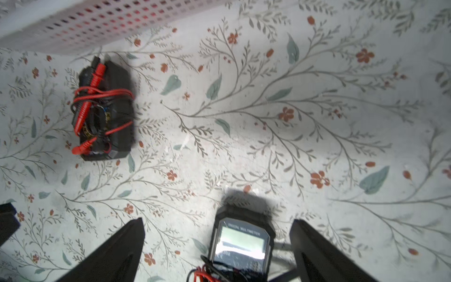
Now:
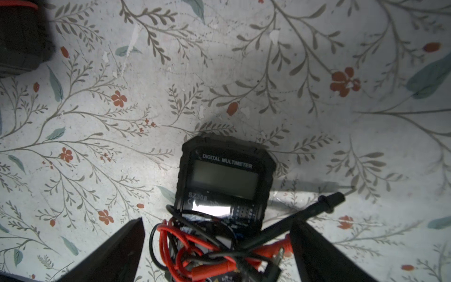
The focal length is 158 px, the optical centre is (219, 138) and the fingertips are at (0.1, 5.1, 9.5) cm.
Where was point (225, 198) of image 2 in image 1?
[242, 255]
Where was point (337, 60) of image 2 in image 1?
[313, 166]
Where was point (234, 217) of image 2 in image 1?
[248, 269]
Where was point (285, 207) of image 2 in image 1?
[286, 263]
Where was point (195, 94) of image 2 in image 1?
[222, 177]
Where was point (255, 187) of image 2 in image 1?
[262, 249]
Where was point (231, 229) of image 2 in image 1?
[246, 278]
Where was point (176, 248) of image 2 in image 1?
out of view
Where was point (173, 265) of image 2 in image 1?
out of view
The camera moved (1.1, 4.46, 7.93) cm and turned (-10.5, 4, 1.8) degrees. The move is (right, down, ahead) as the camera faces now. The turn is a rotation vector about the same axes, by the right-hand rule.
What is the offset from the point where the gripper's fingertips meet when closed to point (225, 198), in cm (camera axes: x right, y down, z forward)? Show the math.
Match in image 1: (242, 255)
Lens distortion: small, but non-square pixels can throw off triangulation
Depth by eye ≈ 11.5 cm
Right of the camera ≈ 0.5 cm
Down from the camera ≈ 4.1 cm
From the fingertips = (right, down, depth) - fingertips = (0.5, 4.1, 11.5) - (0.1, 5.1, 9.5) = (0.4, -1.0, 2.0) cm
Between the fingers? no
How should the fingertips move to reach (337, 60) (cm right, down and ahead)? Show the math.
Match in image 1: (313, 166)
Lens distortion: small, but non-square pixels can throw off triangulation
Depth by eye ≈ 11.5 cm
Right of the camera ≈ 8.6 cm
Down from the camera ≈ -5.3 cm
From the fingertips = (right, down, depth) - fingertips = (8.6, -5.3, 11.5) - (0.1, 5.1, 9.5) = (8.5, -10.4, 2.0) cm
Between the fingers? no
